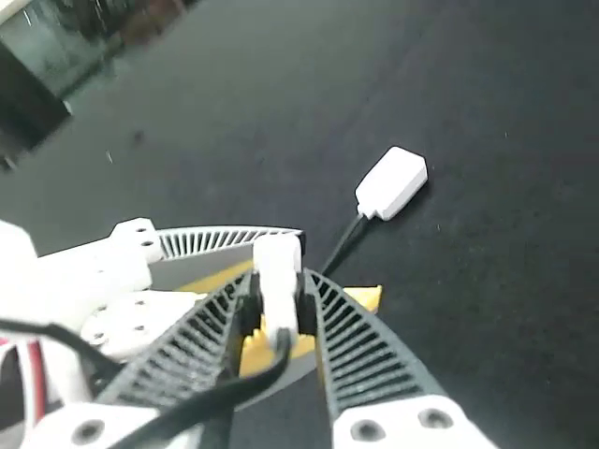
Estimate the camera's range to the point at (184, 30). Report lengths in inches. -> 23.1 inches
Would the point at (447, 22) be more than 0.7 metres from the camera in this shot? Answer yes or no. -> no
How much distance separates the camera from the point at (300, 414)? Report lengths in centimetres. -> 26.3 centimetres
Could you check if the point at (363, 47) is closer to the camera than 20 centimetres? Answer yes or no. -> no
